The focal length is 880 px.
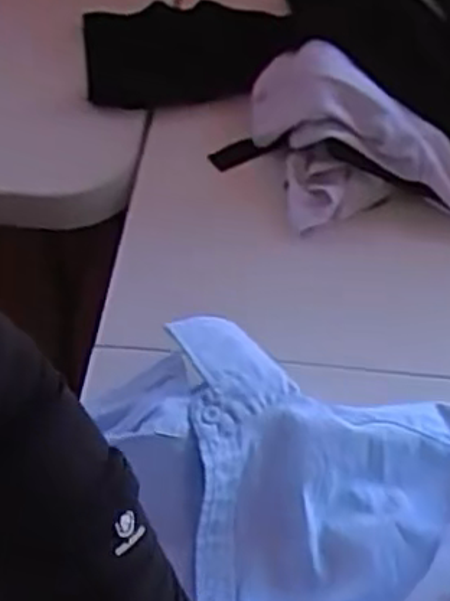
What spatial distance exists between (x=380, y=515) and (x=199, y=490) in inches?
5.02

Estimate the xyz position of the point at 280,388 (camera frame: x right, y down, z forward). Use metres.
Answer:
(0.039, 0.062, 0.616)

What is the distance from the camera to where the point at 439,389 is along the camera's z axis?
27.22 inches

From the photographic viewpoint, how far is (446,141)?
0.796 meters

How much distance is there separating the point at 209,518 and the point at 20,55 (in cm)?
62.1

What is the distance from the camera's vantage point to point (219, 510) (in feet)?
1.905

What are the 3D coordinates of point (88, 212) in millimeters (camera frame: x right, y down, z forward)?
(-131, -84, 855)

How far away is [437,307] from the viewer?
0.802 meters

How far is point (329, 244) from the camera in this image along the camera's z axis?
2.668 feet

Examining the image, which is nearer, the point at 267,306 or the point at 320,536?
the point at 320,536

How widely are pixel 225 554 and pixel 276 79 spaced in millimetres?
459

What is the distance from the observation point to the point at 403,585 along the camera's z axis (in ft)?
1.857

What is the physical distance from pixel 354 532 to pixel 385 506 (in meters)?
0.030

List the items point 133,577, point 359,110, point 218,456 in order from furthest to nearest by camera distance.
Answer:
point 359,110
point 218,456
point 133,577

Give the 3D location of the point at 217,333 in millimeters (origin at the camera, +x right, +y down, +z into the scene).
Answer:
(-5, 23, 610)

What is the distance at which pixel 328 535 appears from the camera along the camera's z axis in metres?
0.591

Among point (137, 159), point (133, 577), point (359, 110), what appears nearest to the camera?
point (133, 577)

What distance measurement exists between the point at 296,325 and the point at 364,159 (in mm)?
166

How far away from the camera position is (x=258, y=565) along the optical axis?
0.577m

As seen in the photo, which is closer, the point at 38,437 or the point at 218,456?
the point at 38,437

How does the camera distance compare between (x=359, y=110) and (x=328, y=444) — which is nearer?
(x=328, y=444)

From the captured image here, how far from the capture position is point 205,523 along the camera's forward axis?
0.581 metres

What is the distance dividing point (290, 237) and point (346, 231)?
0.052m
